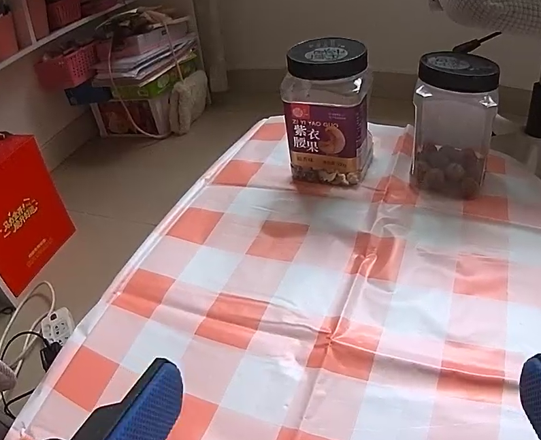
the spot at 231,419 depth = 30.9 centimetres
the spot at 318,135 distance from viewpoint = 48.9 centimetres
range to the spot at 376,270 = 40.5 centimetres
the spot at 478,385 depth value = 28.8 centimetres
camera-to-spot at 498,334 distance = 32.0 centimetres
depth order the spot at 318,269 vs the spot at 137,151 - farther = The spot at 137,151
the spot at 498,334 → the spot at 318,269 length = 18.8 centimetres
